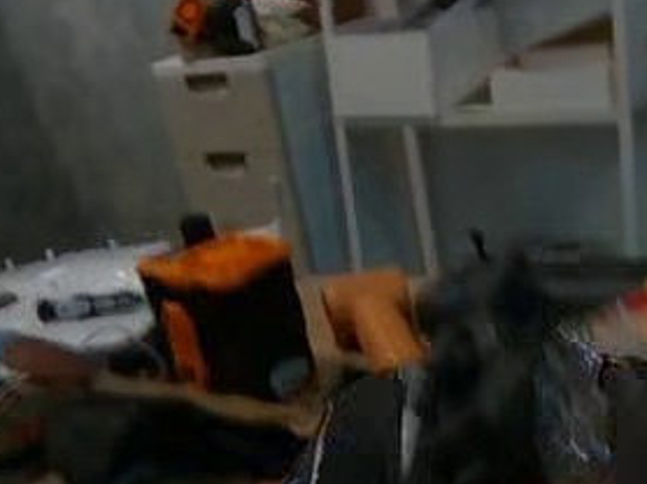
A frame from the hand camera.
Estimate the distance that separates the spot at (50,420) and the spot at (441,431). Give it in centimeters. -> The distance is about 22.2 cm.
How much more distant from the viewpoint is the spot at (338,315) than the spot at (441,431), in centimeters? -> Looks like 19.4 cm.
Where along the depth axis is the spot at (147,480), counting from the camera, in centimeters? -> 48.6 cm, roughly.
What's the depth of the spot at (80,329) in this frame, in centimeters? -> The spot at (80,329) sits about 70.5 cm away.
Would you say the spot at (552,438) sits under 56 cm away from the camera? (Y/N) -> Y
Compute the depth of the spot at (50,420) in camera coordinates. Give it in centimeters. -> I'd estimate 50.7 cm.
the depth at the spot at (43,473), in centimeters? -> The camera is 52.8 cm from the spot at (43,473).
